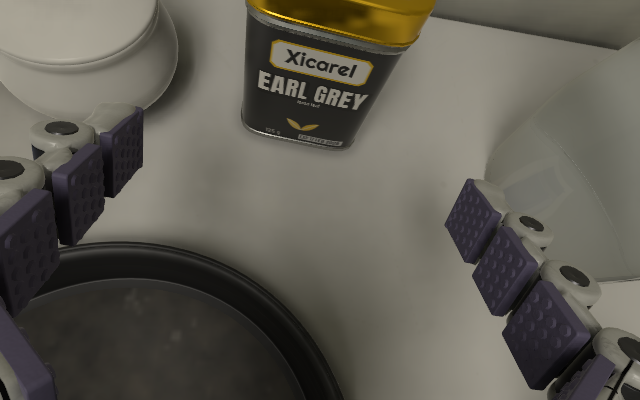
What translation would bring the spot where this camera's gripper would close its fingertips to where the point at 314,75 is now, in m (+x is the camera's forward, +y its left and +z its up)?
(0.044, -0.002, 0.049)

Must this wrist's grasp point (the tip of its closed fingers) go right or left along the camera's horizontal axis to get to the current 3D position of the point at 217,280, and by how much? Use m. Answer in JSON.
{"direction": "left", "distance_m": 0.046}

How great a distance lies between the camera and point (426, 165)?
10.62 inches

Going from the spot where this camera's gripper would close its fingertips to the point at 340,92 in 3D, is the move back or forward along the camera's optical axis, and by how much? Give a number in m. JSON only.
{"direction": "forward", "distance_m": 0.054}

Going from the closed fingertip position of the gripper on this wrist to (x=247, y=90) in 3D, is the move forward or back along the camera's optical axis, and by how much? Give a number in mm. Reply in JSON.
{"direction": "forward", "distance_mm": 68}

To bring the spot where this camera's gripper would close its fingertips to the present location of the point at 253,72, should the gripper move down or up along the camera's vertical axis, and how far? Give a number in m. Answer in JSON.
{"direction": "up", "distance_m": 0.052}

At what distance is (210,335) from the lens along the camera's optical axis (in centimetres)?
20.4

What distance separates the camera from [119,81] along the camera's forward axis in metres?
0.191

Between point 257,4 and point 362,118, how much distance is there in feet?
0.293

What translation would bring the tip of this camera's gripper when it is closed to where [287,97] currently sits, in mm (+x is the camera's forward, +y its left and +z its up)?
(63, 13, 43)

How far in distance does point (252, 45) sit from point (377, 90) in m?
0.064

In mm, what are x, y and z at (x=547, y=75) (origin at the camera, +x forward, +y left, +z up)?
(322, -180, 99)

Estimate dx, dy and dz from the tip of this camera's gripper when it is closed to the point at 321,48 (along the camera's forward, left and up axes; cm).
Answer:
(2.7, -0.5, 5.5)

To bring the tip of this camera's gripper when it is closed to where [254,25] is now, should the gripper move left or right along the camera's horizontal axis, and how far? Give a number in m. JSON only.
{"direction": "left", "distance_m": 0.023}

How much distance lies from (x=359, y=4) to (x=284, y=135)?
0.109 metres

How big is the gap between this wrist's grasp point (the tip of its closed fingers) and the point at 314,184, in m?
0.099

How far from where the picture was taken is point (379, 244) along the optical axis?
24.4 centimetres

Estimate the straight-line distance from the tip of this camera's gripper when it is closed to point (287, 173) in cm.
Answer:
10.0

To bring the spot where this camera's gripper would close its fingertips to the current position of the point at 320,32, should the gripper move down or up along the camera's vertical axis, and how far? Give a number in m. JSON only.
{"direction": "up", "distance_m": 0.058}

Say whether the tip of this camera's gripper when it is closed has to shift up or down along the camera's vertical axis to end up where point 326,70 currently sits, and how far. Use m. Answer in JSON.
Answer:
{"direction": "up", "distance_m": 0.050}
